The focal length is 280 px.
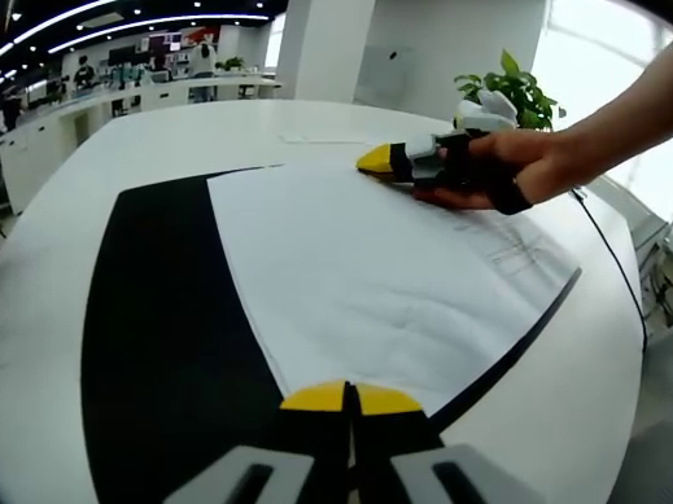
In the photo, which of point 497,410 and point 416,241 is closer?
point 497,410

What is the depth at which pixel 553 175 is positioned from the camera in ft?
0.573

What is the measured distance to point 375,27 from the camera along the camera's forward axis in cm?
273.3

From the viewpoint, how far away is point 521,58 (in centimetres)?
157.1

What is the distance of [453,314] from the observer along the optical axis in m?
0.162

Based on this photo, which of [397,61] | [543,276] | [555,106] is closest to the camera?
[543,276]

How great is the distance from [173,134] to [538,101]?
3.389 feet

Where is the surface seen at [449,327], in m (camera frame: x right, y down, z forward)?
(0.069, 0.046, 0.154)

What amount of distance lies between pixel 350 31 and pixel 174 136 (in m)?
2.762

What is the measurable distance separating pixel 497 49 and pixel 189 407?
302.2 cm

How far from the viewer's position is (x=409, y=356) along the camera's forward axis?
0.136 meters

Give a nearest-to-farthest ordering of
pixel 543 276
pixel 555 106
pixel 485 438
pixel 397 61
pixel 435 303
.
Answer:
pixel 485 438
pixel 435 303
pixel 543 276
pixel 555 106
pixel 397 61

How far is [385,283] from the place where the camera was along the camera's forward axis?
18.0 cm

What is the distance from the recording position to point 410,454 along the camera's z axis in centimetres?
6.2

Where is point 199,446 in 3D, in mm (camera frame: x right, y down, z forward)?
(-60, 83, 84)

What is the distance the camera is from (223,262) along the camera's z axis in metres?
0.179

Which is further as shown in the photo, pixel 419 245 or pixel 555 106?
pixel 555 106

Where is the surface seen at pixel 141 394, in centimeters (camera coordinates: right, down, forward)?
(-9.6, 6.8, 9.5)

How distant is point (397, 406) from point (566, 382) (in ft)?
0.502

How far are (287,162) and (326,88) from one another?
271.8cm

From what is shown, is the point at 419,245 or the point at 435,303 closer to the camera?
the point at 435,303

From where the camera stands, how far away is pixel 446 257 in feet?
0.693

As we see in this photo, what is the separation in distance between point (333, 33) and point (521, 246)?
9.533ft
